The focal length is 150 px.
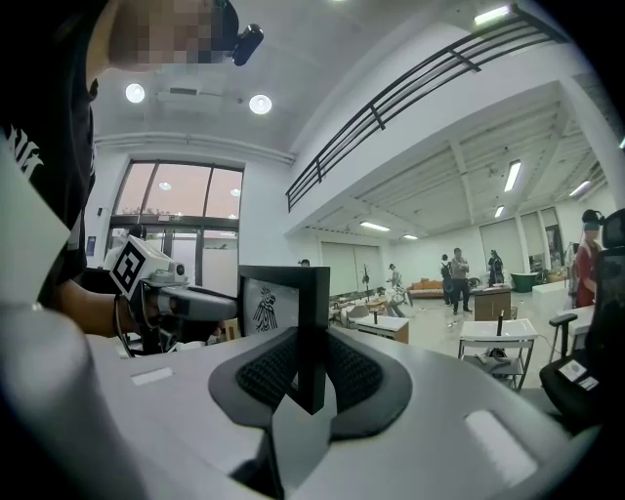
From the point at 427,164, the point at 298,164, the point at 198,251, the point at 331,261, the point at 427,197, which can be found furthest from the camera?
the point at 331,261

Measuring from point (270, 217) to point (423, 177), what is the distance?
3.603 metres

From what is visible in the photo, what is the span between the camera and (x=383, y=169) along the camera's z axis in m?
1.595

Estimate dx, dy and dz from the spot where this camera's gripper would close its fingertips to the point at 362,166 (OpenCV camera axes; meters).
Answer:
(0.701, -1.235, 1.657)

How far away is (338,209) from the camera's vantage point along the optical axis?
329.1 cm

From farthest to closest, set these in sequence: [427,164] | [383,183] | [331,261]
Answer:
1. [331,261]
2. [383,183]
3. [427,164]

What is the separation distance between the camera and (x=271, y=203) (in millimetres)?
3975

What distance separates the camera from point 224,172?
354.8cm

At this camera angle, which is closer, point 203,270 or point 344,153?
point 344,153

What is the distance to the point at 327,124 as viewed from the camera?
9.149ft

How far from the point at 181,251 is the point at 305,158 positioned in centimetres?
397.3

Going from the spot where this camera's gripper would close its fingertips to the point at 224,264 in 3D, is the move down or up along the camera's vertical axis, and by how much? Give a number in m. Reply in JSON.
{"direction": "down", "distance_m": 0.205}

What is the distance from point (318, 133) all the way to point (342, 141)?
4.566 ft

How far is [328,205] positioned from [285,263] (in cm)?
205.0

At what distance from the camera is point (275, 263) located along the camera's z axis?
3802mm

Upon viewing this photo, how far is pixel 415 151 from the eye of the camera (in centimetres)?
124.3

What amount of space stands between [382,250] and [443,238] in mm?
2633

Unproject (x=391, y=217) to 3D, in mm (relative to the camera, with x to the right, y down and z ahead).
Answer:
(2199, -1009, 3718)

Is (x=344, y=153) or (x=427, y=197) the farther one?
(x=427, y=197)

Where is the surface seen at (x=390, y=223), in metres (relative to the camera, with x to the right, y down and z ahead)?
(2.393, -0.933, 4.123)

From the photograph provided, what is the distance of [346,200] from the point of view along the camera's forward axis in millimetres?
2698

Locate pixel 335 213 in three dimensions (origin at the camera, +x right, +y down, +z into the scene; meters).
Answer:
(0.589, -0.991, 3.510)

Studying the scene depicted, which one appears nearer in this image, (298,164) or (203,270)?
(203,270)

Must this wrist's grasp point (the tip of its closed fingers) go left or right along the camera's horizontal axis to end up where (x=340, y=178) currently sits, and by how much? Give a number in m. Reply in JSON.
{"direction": "right", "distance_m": 0.462}

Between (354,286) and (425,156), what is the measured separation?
466.2cm

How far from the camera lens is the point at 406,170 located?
6.261 ft

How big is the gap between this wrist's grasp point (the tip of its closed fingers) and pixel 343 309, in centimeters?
436.3
